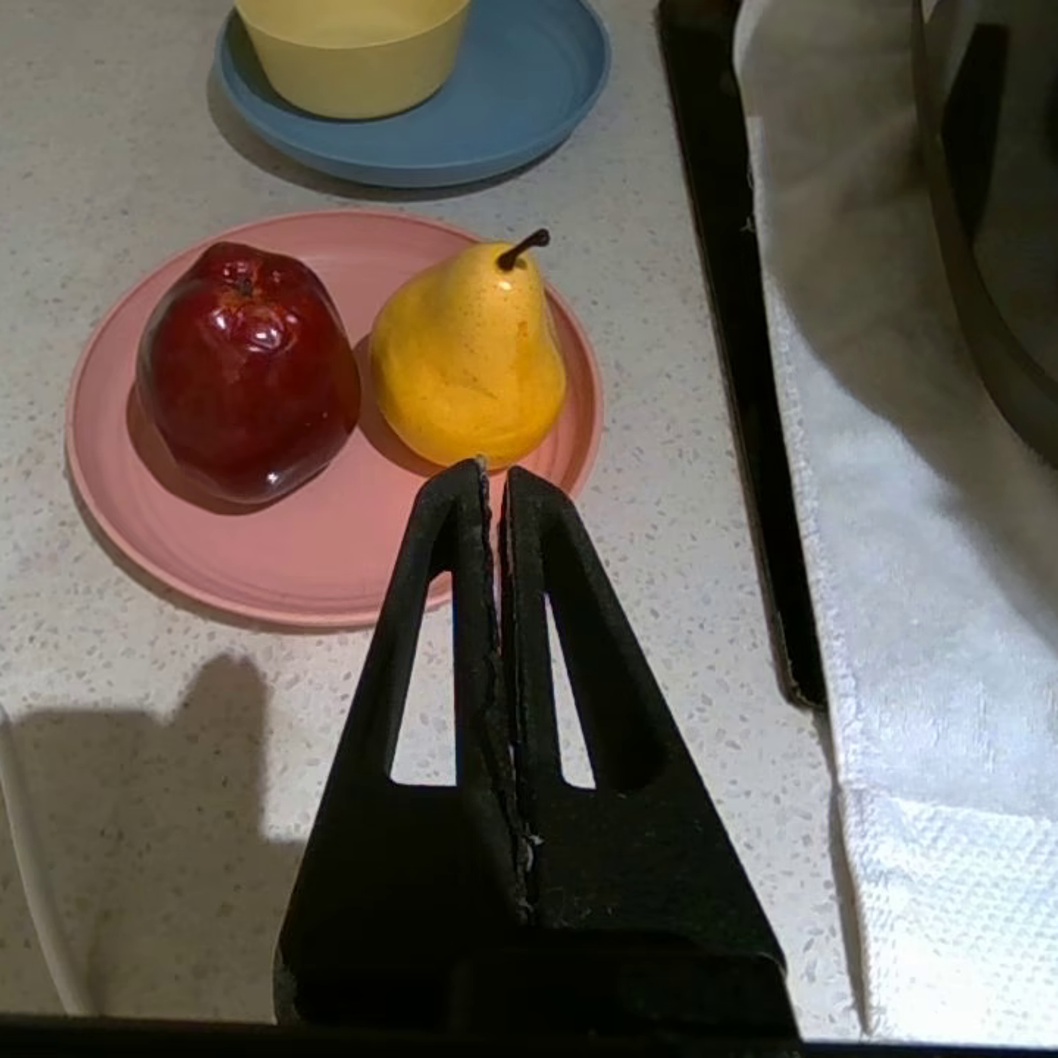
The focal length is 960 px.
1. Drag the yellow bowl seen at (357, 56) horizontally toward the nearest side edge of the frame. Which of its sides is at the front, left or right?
left
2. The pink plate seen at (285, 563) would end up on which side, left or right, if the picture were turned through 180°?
right
